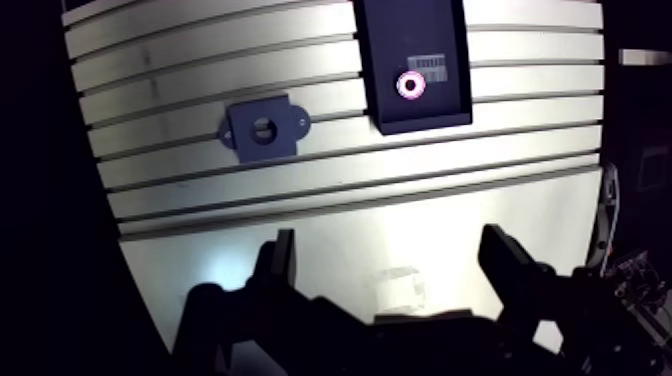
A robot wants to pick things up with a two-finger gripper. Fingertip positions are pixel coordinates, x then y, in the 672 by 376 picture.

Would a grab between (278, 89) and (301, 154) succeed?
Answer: Yes

